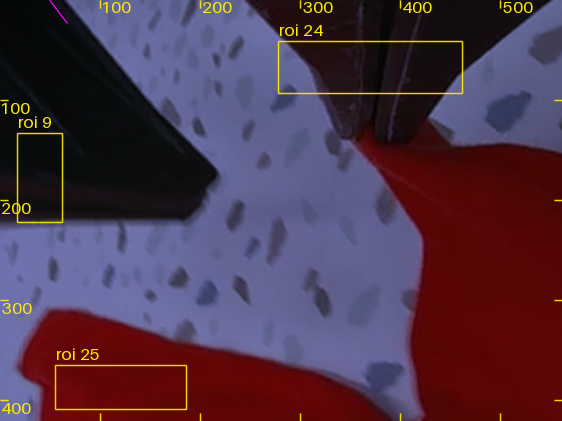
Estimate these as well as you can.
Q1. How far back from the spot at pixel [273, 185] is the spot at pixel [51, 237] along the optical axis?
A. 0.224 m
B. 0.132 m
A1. A

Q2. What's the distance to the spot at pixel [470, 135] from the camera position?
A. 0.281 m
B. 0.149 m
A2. A

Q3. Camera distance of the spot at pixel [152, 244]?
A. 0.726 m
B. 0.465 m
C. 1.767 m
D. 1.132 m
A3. B

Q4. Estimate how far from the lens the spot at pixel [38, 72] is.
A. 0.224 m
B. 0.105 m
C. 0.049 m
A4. A

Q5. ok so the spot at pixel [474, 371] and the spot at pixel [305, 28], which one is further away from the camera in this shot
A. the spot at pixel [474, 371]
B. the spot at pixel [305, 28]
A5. A

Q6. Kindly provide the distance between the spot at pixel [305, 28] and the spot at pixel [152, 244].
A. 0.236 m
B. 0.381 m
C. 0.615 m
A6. B

